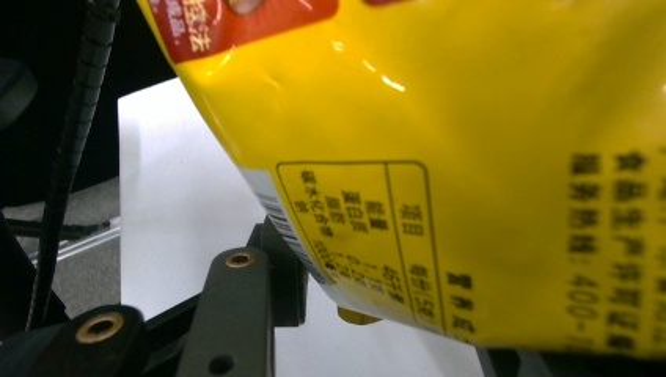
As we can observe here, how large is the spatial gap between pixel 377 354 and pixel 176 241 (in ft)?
0.448

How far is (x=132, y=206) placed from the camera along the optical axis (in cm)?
23.8

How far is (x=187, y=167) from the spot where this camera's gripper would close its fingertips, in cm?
18.8

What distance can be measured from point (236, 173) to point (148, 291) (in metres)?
0.093

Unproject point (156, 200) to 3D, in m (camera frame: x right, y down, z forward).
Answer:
(-0.123, 0.008, 0.237)

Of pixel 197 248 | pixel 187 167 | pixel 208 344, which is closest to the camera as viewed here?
pixel 208 344

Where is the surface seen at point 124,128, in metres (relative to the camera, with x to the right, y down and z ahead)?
(-0.192, -0.056, 0.314)

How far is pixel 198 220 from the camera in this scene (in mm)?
217

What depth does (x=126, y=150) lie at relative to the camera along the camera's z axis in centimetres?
28.9

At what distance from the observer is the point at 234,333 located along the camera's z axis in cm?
6.0

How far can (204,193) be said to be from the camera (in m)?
0.234

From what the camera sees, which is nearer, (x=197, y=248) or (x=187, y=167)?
(x=197, y=248)

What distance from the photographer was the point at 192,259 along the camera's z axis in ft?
0.644

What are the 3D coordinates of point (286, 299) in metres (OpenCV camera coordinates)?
(-0.012, 0.028, 0.086)

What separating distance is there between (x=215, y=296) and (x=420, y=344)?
0.107 m

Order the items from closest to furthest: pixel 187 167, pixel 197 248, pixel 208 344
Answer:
pixel 208 344
pixel 197 248
pixel 187 167

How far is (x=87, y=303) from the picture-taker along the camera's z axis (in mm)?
997

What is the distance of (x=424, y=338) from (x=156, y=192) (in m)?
0.202

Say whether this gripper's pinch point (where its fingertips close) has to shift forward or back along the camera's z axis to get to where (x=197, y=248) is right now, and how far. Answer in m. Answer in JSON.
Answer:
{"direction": "forward", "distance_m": 0.089}

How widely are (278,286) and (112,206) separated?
4.503ft

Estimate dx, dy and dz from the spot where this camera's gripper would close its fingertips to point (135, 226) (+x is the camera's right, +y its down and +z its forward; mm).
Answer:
(-138, 19, 111)

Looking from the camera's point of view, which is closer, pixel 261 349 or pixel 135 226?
pixel 261 349

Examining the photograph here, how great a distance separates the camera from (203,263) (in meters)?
0.194

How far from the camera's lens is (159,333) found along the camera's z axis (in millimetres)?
72
